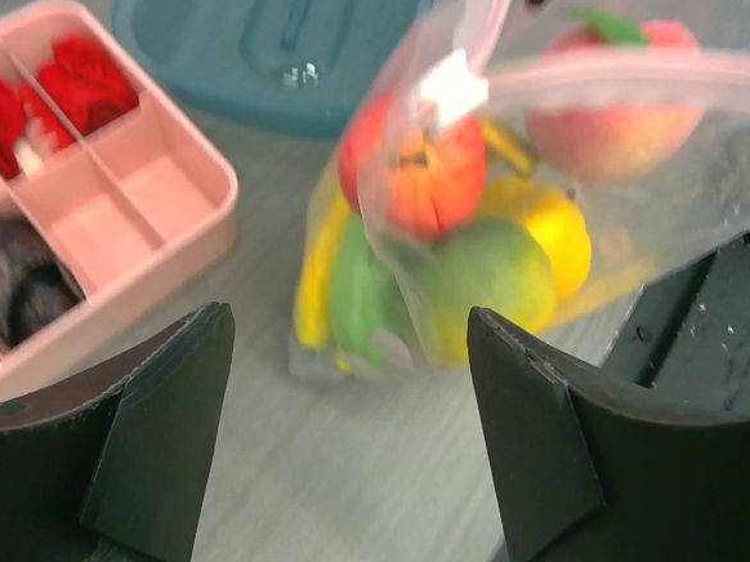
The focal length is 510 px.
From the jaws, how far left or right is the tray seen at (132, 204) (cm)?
Left: 17.9 cm

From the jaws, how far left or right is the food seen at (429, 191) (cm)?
Right: 3.1 cm

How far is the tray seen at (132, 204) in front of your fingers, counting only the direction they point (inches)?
Approximately 8.3 in

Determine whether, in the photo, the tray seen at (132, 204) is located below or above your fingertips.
Above

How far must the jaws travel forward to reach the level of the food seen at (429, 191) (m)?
Approximately 0.066 m

